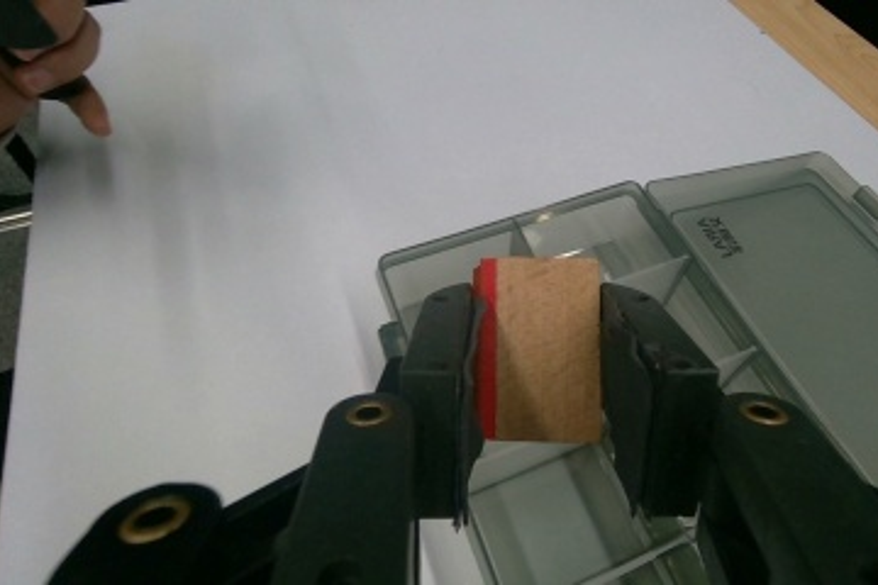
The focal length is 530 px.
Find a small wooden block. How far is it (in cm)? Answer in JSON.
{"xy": [537, 376], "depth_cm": 9.1}
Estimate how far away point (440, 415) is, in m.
0.072
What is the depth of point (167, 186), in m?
0.305
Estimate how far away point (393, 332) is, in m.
0.214
